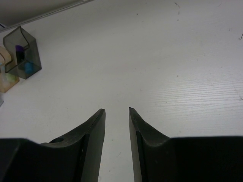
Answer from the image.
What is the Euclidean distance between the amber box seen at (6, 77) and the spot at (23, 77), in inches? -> 2.0 in
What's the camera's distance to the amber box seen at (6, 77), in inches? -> 18.8 in
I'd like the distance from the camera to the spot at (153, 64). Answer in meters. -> 0.356 m
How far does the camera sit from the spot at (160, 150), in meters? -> 0.042 m
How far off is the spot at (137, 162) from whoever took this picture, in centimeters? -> 7.5 cm
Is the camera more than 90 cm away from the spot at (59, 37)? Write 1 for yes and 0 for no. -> 0
